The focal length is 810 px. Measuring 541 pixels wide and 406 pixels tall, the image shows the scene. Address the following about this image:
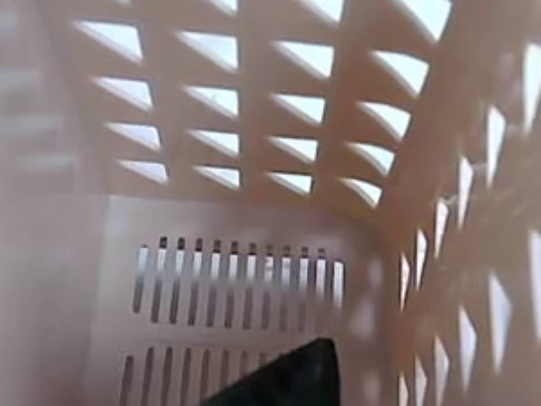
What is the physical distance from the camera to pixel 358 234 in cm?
22.8

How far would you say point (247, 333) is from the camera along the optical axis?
22.0 cm

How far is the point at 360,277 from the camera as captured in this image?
0.22 meters

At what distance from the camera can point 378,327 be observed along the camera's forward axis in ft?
0.71

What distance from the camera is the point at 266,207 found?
23.2 centimetres

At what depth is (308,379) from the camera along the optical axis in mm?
121

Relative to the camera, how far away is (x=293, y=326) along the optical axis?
0.724 feet

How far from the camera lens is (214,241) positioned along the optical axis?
0.23 metres
